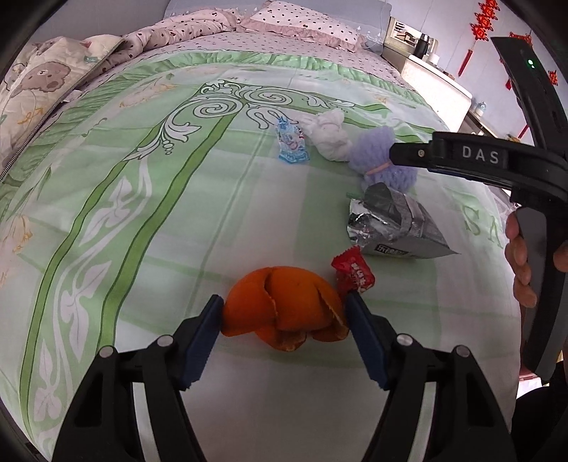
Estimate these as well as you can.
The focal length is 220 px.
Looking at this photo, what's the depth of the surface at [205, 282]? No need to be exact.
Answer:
Approximately 0.13 m.
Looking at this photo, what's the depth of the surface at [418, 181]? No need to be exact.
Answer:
Approximately 0.22 m.
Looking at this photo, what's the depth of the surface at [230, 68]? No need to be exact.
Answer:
Approximately 0.37 m.
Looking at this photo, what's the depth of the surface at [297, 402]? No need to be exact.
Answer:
Approximately 0.10 m.
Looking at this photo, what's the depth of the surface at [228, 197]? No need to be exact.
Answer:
Approximately 0.17 m.
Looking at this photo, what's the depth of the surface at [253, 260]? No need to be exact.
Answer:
Approximately 0.14 m.
